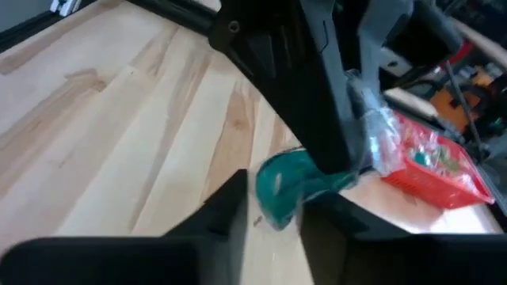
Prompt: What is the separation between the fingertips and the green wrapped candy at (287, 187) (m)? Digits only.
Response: 0.015

